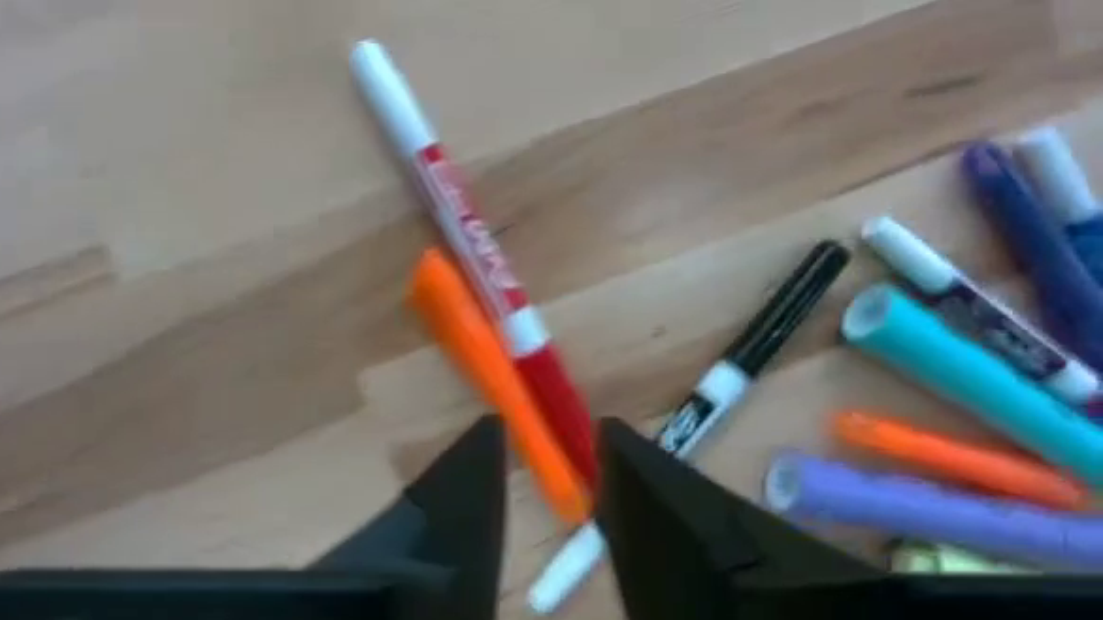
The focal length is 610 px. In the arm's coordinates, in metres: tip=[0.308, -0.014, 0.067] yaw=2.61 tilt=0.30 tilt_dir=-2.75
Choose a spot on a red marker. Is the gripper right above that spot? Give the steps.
Red marker: pixel (496, 289)
Spot straight below the gripper: (501, 389)
Error right in the image ≈ -0.001 m
Error up in the image ≈ 0.028 m
Image right, in the arm's axes = (cos(yaw), sin(yaw)) = (cos(2.61), sin(2.61)) = (-0.862, 0.507)
Image up, in the arm's axes = (-sin(yaw), cos(yaw)) = (-0.507, -0.862)
Move = error right × image right + error up × image up = -0.001 × (-0.862, 0.507) + 0.028 × (-0.507, -0.862) = (-0.013, -0.025) m
Goal = tip + move = (0.308, -0.014) + (-0.013, -0.025) = (0.295, -0.039) m
Distance to move = √((-0.013)² + (-0.025)²) = 0.028 m
Lined up (within 0.02 m)? 0.028 ≥ 0.02, so no
